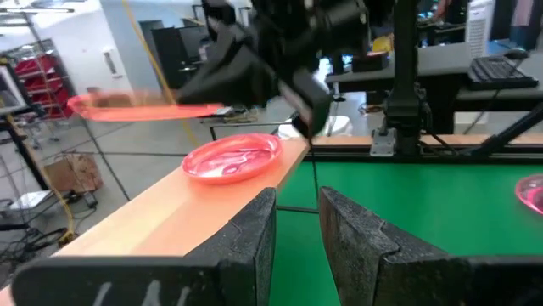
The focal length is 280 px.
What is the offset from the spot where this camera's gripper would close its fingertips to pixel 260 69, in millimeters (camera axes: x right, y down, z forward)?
(-21, -93, 124)

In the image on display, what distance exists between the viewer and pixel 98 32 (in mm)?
5309

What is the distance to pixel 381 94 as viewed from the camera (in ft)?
3.40

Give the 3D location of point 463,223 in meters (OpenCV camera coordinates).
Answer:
(0.310, 0.111, 0.443)

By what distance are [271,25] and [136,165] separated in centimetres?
348.4

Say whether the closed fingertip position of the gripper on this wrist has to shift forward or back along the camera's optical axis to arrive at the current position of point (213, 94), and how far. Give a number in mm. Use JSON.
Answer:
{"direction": "forward", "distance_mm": 129}

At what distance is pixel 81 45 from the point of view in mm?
5328

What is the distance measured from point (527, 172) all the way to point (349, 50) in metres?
0.52

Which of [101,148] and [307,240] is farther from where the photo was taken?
[101,148]

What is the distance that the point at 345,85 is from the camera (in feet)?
3.44

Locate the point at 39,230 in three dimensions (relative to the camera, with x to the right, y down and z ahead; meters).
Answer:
(-1.934, 0.617, 2.239)

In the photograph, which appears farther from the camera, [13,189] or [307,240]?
[13,189]

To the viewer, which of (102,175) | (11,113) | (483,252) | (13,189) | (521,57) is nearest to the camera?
(483,252)

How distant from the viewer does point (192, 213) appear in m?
0.33

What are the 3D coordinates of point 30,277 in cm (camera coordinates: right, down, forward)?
(-3.2, 1.6, 3.5)

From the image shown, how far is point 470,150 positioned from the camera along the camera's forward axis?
0.62m

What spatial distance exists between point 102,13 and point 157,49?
1.63 meters

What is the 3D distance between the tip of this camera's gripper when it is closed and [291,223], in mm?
424

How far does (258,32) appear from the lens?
246 mm

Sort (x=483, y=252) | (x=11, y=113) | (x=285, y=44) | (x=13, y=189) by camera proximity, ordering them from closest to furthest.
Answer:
(x=285, y=44), (x=483, y=252), (x=11, y=113), (x=13, y=189)

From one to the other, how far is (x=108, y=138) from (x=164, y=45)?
1.82 meters

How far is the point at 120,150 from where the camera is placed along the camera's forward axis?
3.78 m

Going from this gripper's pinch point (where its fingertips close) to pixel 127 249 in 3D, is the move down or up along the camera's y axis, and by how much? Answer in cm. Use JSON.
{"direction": "down", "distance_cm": 7.9}

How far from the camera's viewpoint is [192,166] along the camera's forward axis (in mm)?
420

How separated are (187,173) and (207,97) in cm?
18.2

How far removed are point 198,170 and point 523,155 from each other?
2.180 feet

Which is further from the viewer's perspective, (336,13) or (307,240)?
(307,240)
